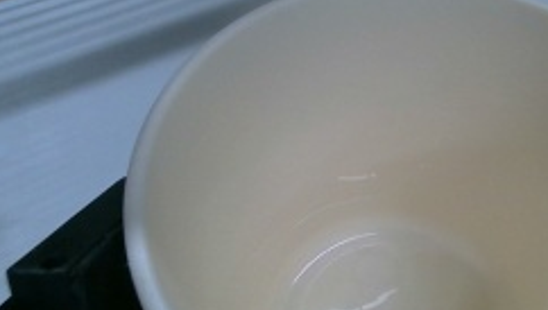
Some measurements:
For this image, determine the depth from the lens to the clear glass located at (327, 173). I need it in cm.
not in this picture
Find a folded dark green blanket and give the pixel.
not in this picture
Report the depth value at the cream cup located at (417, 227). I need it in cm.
12.0 centimetres
